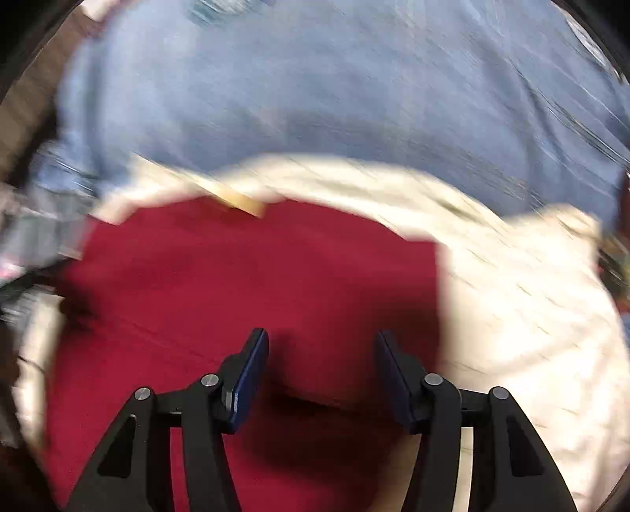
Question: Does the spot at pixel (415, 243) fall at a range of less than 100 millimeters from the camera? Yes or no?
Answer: no

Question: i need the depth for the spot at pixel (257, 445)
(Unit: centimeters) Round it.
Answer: 10 centimeters

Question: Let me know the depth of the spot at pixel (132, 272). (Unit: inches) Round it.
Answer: 6 inches

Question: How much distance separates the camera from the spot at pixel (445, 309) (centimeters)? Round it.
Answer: 15 centimeters

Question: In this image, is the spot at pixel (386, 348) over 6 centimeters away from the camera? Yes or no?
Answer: yes

